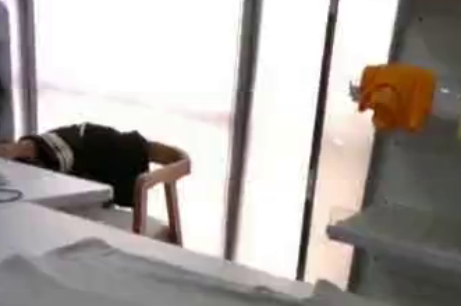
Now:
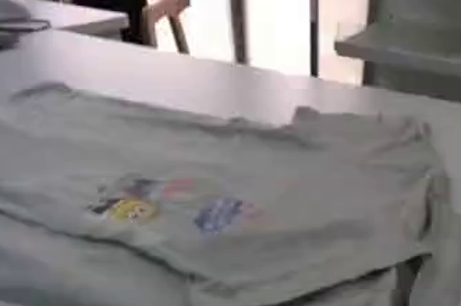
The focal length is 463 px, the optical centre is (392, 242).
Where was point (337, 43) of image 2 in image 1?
[329, 227]
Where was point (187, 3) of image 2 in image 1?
[187, 170]
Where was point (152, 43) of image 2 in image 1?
[140, 208]
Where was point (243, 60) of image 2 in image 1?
[232, 226]
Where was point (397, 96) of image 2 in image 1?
out of view
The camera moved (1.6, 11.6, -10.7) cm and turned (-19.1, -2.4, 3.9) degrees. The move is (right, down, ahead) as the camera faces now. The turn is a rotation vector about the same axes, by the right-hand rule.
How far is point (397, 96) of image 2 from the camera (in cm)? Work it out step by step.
Same point in image 1: out of view, so can't triangulate
Depth by eye ≈ 72.0 cm
